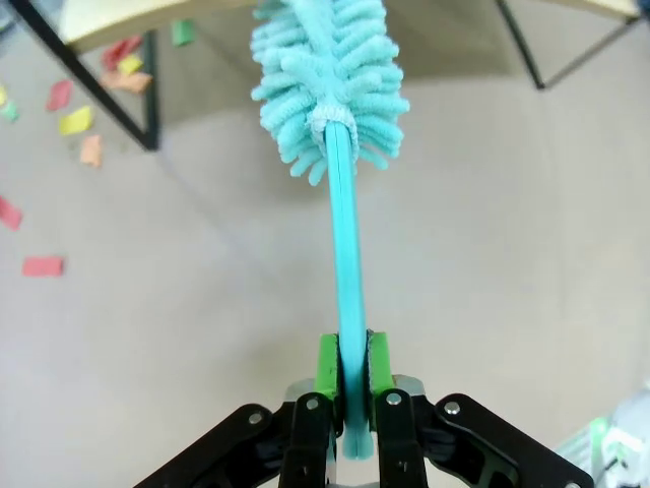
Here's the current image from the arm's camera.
Which one is closer to the lens, the spot at pixel x=66, y=337 or the teal fluffy duster at x=331, y=81, in this image?
teal fluffy duster at x=331, y=81

Which one is closer to the lens, the spot at pixel x=400, y=441 or the spot at pixel x=64, y=187, in this image?
spot at pixel x=400, y=441

Which one is closer to the lens, the spot at pixel x=557, y=26 or the spot at pixel x=117, y=324, in this image?
spot at pixel x=117, y=324

Which one is closer to the lens, the spot at pixel x=194, y=292 or the spot at pixel x=598, y=357, in this image?
spot at pixel x=194, y=292

Give the 3D distance separating the teal fluffy duster at x=331, y=81 and the spot at pixel x=598, y=357. (in inches) Leave out the unit.
15.9

